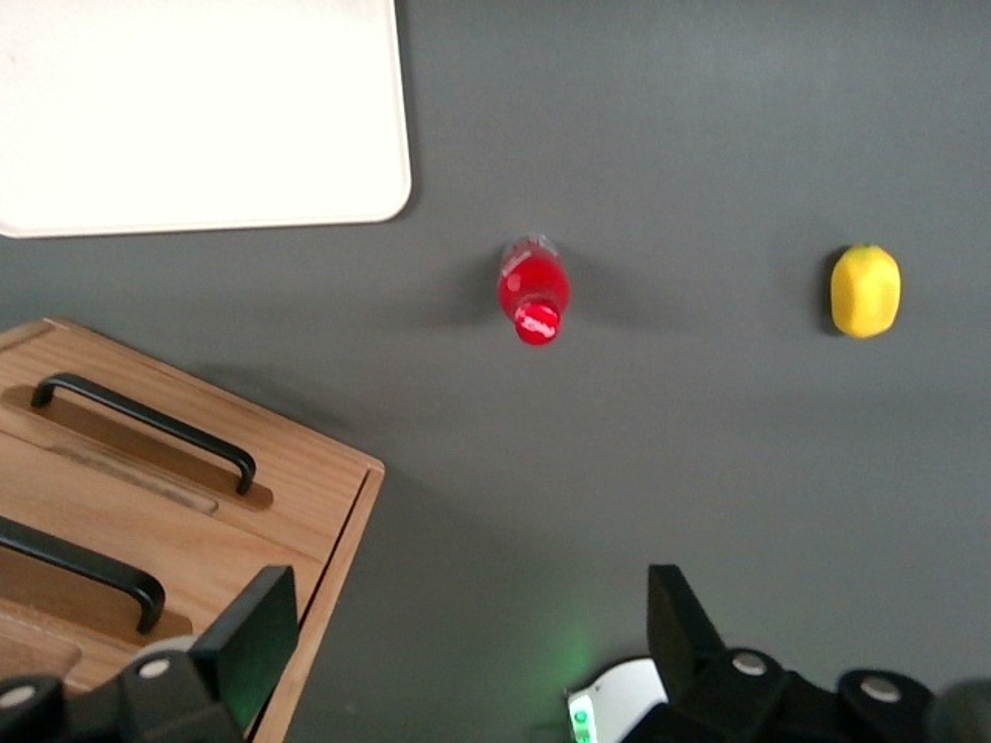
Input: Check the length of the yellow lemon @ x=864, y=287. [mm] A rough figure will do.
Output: ~78 millimeters
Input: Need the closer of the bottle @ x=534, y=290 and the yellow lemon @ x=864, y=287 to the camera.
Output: the bottle
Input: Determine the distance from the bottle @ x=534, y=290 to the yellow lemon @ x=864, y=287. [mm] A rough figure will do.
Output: ~297 millimeters
